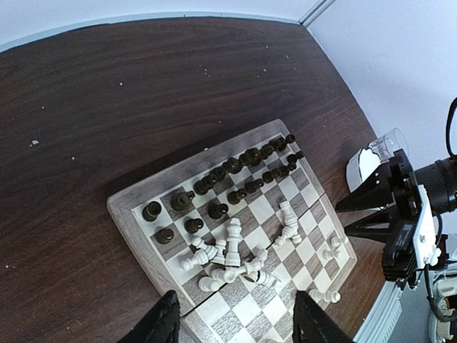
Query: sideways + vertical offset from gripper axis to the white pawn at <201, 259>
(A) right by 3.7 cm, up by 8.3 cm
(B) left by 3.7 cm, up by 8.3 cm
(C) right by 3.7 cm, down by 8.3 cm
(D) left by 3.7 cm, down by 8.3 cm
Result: D
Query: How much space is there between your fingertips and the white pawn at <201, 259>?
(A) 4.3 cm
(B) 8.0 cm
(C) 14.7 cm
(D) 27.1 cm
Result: C
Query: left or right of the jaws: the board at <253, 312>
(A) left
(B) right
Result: B
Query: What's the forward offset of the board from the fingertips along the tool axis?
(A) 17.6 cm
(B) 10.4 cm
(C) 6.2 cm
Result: B
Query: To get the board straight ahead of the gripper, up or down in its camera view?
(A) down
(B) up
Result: A
